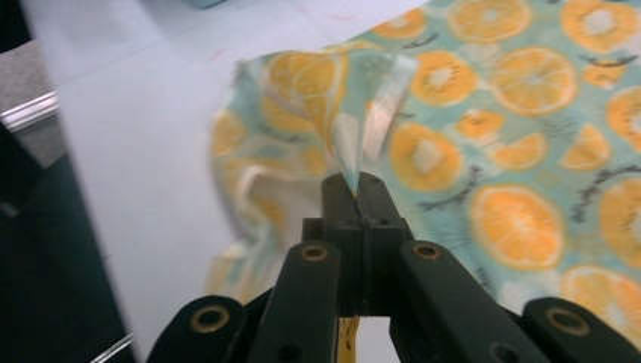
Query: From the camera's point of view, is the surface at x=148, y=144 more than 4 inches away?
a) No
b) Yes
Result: b
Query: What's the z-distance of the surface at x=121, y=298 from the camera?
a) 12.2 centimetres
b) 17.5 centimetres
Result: b
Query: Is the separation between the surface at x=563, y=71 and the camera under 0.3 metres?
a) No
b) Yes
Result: b
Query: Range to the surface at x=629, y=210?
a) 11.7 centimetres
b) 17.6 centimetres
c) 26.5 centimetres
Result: b
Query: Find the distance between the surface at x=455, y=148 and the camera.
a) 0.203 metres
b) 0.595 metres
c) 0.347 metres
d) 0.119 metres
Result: a
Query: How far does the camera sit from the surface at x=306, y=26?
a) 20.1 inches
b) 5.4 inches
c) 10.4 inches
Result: c
